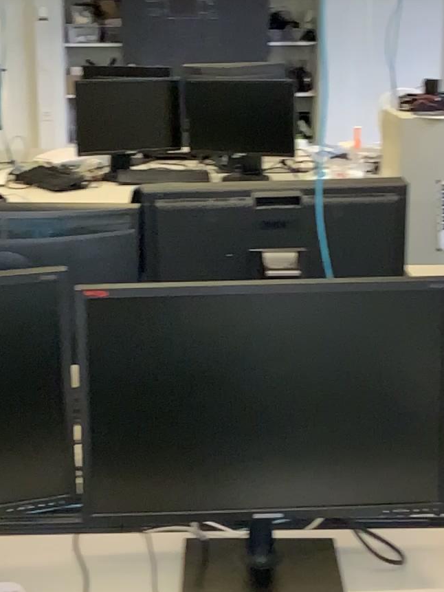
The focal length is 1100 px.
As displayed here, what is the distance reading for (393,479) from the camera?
5.43ft

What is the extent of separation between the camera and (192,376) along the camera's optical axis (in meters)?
1.61

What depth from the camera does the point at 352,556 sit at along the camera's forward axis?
1.79 m

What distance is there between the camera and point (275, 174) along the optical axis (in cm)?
233

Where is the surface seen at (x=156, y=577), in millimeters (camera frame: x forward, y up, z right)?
(1723, -434, -102)

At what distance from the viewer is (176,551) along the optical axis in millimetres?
1787

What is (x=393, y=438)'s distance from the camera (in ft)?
5.41

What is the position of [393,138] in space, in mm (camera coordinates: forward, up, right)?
(4594, 661, 721)

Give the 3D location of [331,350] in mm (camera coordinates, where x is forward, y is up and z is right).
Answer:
(1621, -79, 161)

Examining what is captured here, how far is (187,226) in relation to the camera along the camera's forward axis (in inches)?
87.1

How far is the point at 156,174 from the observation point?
2.31 meters

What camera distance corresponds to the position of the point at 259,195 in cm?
222
